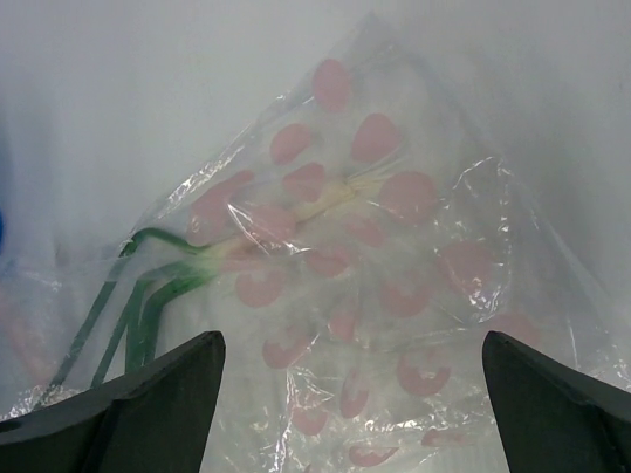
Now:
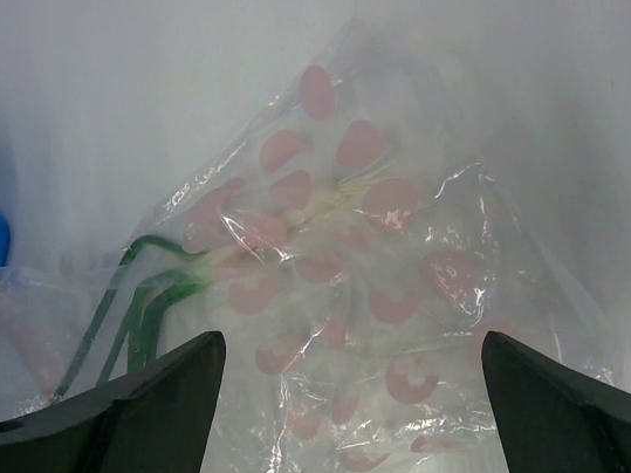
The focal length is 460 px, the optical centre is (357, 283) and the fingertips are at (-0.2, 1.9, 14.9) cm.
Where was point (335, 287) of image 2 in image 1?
[344, 281]
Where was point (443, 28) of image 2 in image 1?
[457, 27]
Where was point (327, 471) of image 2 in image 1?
[332, 466]
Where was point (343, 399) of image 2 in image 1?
[352, 394]
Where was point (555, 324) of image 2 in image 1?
[570, 318]
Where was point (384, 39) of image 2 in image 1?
[399, 35]
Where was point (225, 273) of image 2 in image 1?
[231, 266]
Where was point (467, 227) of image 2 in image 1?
[483, 221]
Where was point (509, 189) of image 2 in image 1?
[525, 183]
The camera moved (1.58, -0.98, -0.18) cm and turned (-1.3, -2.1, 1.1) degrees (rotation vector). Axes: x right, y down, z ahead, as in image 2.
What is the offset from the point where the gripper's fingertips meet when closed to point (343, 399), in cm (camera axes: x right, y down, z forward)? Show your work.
Same point in image 1: (352, 394)
Lens distortion: small
Corrected for the turn = (352, 394) rotated by (1.3, 2.1, -1.1) degrees = (371, 383)
Disparity in x = 371 - 343 = 28 px
Pixels from centre = 371 - 357 = 14 px
Depth = (focal length * move right - pixels from centre * move ahead) / disparity = (460 * 1.58 - 14 * (-0.18)) / 28 = (726.8 - (-2.52)) / 28 = 729.32 / 28 = 26.0 cm
Right of the camera = (x - centre x) * depth / focal length = (343 - 357) * 26.0 / 460 = -0.8 cm
Down from the camera = (y - centre y) * depth / focal length = (399 - 283) * 26.0 / 460 = 6.6 cm
Offset = (right, down, depth) - fingertips = (-0.8, 6.6, 26.0) - (-0.2, 1.9, 14.9) = (-0.6, 4.7, 11.1) cm
Would closing now pinch that exact spot? no
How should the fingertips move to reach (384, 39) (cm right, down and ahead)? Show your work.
Same point in image 1: (399, 35)
Lens distortion: small
Corrected for the turn = (399, 35) rotated by (1.3, 2.1, -1.1) degrees = (412, 19)
Disparity in x = 412 - 384 = 28 px
Pixels from centre = 412 - 357 = 55 px
Depth = (focal length * move right - pixels from centre * move ahead) / disparity = (460 * 1.58 - 55 * (-0.18)) / 28 = (726.8 - (-9.9)) / 28 = 736.7 / 28 = 26.3 cm
Right of the camera ≈ 1.6 cm
Down from the camera ≈ -14.1 cm
Offset = (right, down, depth) - fingertips = (1.6, -14.1, 26.3) - (-0.2, 1.9, 14.9) = (1.8, -16.0, 11.4) cm
Would closing now pinch that exact spot? no
